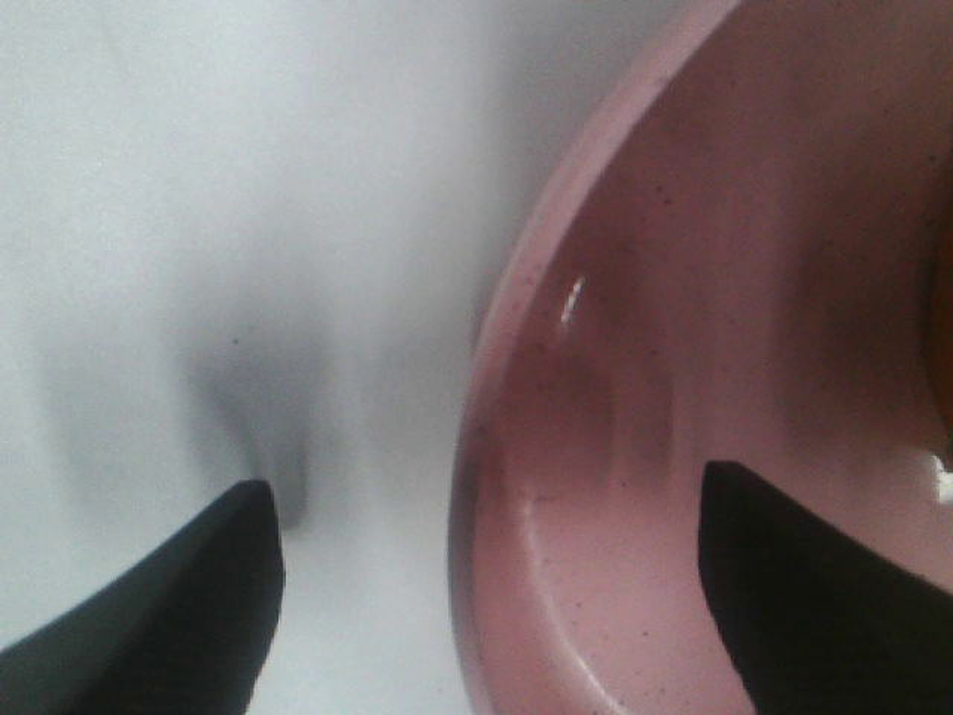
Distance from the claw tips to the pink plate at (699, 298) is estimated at 5 cm.
